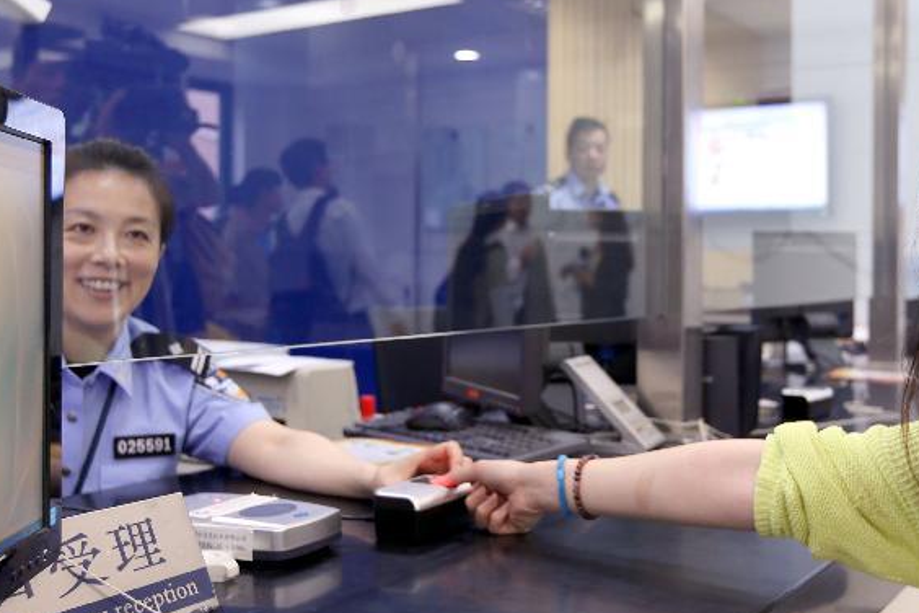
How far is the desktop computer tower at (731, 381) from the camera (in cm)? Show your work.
Edges: (732, 325), (732, 437)
Actual span ≈ 21.3 cm
Span in the image = 437 − 325 = 112 px
Focal length ≈ 1160 px
Distance from the camera = focal length × actual span ÷ span in the image = 1160 × 21.3 ÷ 112 = 220.6 cm
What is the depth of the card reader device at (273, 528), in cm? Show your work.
Edges: (191, 524), (342, 529)
Actual span ≈ 15.2 cm
Span in the image = √((342 − 191)² + (529 − 524)²) = 151 px
Distance from the camera = focal length × actual span ÷ span in the image = 1160 × 15.2 ÷ 151 = 116.8 cm
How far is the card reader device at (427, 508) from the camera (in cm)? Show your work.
Edges: (372, 511), (468, 512)
Actual span ≈ 10.6 cm
Span in the image = √((468 − 372)² + (512 − 511)²) = 96 px
Distance from the camera = focal length × actual span ÷ span in the image = 1160 × 10.6 ÷ 96 = 128.1 cm
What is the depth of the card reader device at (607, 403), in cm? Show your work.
Edges: (570, 357), (654, 448)
Actual span ≈ 21.6 cm
Span in the image = √((654 − 570)² + (448 − 357)²) = 124 px
Distance from the camera = focal length × actual span ÷ span in the image = 1160 × 21.6 ÷ 124 = 202.1 cm
